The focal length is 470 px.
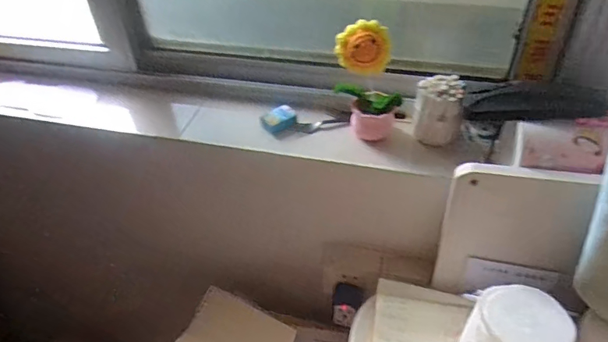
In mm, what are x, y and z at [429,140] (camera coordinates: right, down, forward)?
(164, -39, 605)

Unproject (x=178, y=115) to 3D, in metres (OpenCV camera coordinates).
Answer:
(-0.225, -0.098, 0.831)

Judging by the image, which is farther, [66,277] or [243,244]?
[243,244]

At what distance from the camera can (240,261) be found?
785 millimetres

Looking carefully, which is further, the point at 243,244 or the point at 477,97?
the point at 243,244

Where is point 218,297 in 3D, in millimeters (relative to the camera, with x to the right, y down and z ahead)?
(-143, 210, 777)

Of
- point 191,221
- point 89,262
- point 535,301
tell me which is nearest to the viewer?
point 535,301

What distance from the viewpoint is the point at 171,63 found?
0.78m

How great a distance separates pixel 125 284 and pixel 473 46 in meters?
0.63

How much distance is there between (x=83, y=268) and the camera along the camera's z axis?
2.086ft

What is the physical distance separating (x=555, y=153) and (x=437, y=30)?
0.29 m

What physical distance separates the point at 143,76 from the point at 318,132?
1.068 ft

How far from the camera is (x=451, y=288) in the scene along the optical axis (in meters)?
0.62

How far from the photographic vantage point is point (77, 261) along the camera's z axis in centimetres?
62.6

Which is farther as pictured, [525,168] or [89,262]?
[89,262]

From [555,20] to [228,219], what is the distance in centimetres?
54.0

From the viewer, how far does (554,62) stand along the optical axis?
57.3cm

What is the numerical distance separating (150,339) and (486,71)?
0.68m

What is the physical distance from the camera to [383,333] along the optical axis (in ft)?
1.92

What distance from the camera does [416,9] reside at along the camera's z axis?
2.280 ft

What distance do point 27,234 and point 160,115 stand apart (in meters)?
0.33

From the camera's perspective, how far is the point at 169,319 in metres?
0.80

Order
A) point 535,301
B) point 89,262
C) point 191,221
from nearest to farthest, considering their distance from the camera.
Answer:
point 535,301, point 89,262, point 191,221
